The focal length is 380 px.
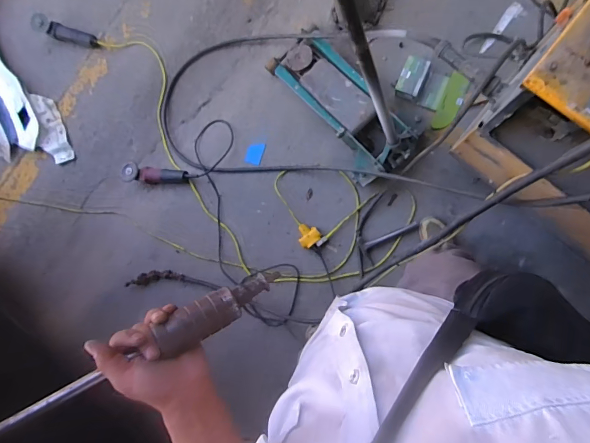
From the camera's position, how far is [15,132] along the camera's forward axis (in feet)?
5.447

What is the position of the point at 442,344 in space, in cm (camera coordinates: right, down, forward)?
(13.0, 10.9, 32.2)

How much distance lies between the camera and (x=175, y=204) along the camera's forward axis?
1.523 meters

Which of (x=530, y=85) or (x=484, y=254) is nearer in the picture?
(x=530, y=85)

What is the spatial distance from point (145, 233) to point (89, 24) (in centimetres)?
89.6

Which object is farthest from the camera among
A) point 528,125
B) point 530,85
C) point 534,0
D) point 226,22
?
point 226,22

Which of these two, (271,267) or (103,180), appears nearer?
(271,267)

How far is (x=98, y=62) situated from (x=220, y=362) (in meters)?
1.311

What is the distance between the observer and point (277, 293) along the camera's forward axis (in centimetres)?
141.8

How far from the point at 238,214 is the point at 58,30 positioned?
1.052 metres

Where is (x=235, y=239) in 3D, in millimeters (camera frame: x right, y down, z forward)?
(-226, 68, 1476)

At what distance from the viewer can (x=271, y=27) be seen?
5.022 ft

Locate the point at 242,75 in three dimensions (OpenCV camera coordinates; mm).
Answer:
(-209, -586, 1529)

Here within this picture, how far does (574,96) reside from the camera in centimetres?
59.5

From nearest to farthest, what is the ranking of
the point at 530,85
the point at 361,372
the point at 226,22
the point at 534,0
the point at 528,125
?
the point at 361,372 < the point at 530,85 < the point at 528,125 < the point at 534,0 < the point at 226,22

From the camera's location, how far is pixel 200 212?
1.501 meters

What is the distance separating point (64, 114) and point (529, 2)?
1.838 m

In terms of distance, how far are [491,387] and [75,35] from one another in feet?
6.265

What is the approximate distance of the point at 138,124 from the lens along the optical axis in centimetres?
159.4

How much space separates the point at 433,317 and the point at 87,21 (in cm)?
182.7

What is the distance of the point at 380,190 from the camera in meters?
1.355

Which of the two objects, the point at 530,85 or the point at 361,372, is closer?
the point at 361,372

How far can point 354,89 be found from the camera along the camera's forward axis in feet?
4.291
